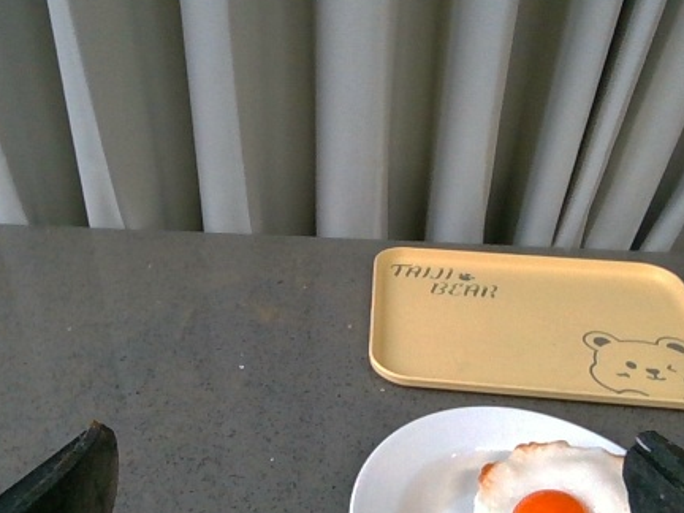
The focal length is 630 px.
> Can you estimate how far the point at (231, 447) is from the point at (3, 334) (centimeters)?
Looks like 26.4 centimeters.
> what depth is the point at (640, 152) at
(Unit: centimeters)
It's about 67.0 centimeters away.
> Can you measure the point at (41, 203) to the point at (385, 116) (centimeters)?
Around 41.4 centimeters.
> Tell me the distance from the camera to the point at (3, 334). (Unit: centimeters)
Roughly 54.8 centimeters.
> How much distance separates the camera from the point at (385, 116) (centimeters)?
About 65.8 centimeters.
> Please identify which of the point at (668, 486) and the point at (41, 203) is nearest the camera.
The point at (668, 486).
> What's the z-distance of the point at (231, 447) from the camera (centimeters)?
42.8 centimeters from the camera.
